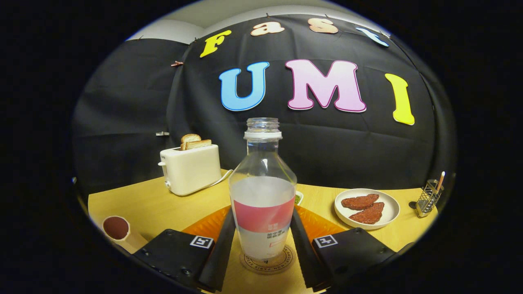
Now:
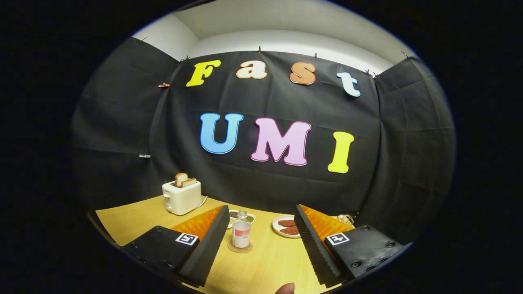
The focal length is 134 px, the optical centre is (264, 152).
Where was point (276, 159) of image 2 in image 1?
[324, 104]
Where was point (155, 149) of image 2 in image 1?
[174, 125]
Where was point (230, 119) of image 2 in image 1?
[254, 69]
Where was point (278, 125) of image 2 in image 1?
[316, 65]
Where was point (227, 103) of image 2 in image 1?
[247, 57]
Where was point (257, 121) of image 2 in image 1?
[288, 63]
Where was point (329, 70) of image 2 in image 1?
[347, 25]
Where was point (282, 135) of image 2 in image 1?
[324, 75]
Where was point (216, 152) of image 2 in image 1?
[242, 109]
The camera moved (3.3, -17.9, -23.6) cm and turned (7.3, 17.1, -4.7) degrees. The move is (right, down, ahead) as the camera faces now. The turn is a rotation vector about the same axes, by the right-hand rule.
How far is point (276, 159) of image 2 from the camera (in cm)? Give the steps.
Match in image 1: (324, 104)
Lens distortion: too large to triangulate
Depth ≈ 76.7 cm
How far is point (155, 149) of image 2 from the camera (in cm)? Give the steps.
Match in image 1: (174, 125)
Lens distortion: too large to triangulate
Depth ≈ 88.3 cm
